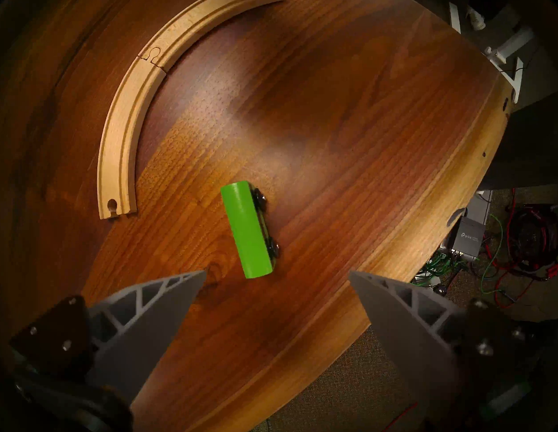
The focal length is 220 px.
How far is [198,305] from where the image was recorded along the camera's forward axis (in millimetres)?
199

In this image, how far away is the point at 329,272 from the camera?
18.9 cm

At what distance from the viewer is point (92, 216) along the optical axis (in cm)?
20.4

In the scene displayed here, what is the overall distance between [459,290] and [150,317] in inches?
51.76

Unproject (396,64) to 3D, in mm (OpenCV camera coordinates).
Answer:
(110, -142, 177)

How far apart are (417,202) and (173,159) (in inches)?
8.89

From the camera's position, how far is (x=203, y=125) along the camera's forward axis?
7.56 inches

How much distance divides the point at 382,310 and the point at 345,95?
0.177m

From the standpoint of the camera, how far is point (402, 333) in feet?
0.226

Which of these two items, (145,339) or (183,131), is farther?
(183,131)

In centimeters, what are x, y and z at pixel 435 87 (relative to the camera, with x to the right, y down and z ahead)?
(14.9, -12.2, 17.5)

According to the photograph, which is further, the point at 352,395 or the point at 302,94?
the point at 352,395

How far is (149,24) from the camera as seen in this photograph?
192 millimetres

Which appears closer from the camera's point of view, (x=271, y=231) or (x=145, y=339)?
(x=145, y=339)

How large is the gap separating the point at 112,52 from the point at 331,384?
142.2cm

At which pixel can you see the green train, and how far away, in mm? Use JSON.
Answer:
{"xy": [246, 229], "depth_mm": 154}

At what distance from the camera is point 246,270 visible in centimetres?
15.6

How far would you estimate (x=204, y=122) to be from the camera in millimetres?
192
